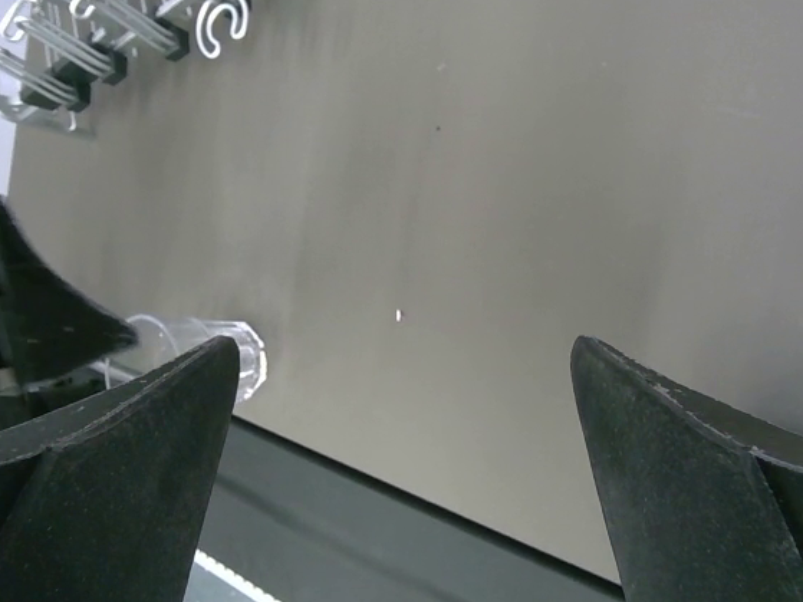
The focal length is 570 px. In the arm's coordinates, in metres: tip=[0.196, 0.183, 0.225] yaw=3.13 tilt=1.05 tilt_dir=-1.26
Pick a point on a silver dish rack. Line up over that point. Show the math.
Silver dish rack: at (94, 7)
Where the gripper would land: (581, 332)
Error right in the picture: about -0.310 m
Error up in the picture: about 0.228 m
Picture right, in the arm's axes = (cos(yaw), sin(yaw)) = (cos(3.13), sin(3.13)) = (-1.000, 0.012)
Picture up, in the arm's axes = (-sin(yaw), cos(yaw)) = (-0.012, -1.000)
Move = error right * picture right + error up * picture up = -0.310 * (-1.000, 0.012) + 0.228 * (-0.012, -1.000) = (0.307, -0.232) m
New position = tip + move = (0.196, 0.183) + (0.307, -0.232) = (0.503, -0.049) m
Distance to move = sqrt(0.307^2 + (-0.232)^2) = 0.385 m
Lined up before the move (within 0.02 m)? 0.385 >= 0.02, so no
